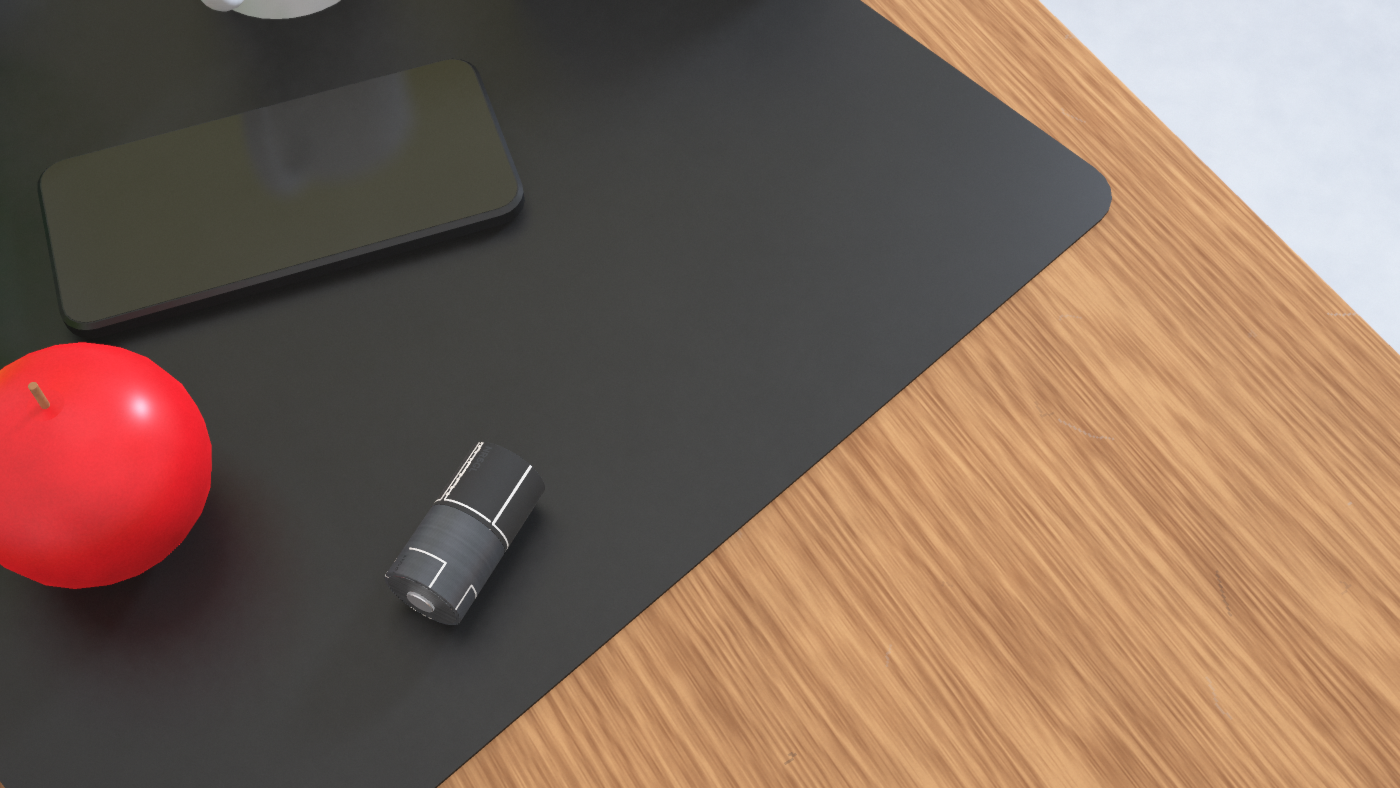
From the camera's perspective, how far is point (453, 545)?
1.579ft

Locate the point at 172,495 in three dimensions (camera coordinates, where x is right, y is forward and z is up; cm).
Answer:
(-15.0, 47.1, -2.9)

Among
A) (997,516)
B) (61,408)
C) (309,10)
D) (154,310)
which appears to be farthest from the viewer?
(309,10)

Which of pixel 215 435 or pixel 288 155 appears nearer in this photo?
pixel 215 435

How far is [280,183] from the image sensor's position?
0.58 meters

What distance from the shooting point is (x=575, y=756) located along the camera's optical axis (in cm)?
47.5

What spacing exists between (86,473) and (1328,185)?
1.59 meters

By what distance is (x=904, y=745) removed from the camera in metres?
0.47

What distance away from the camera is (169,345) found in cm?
55.0

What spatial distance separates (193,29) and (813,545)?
12.44 inches

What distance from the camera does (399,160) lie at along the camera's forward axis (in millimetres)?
582

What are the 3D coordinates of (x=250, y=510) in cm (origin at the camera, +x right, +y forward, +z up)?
(-14.1, 51.7, -3.6)

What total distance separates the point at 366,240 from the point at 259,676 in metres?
0.16

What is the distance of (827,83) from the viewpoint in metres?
0.61

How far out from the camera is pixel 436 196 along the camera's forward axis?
57.3 cm

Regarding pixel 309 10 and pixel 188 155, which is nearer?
pixel 188 155

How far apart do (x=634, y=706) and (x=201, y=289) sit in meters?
0.21

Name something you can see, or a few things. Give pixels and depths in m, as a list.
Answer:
- battery (465, 533): 0.484 m
